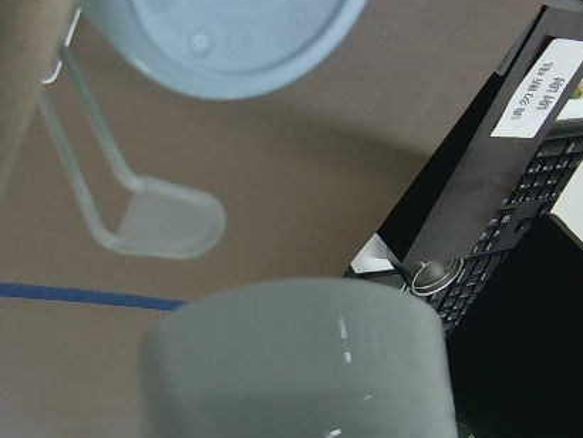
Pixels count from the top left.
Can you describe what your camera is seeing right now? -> A brown surface with a blue stripe, a pale blue rounded object at the top, a grey rounded object close to the camera at the bottom, a pale flat-ended looped piece on the left, and black keyboards with a white label in Chinese on the right.
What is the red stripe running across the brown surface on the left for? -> That stripe is blue, not red; its purpose isn't clear.
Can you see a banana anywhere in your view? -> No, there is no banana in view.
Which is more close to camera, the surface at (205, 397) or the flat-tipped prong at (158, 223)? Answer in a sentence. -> Between the surface at (205, 397) and the flat-tipped prong at (158, 223), the one that comes first in depth is the surface at (205, 397).
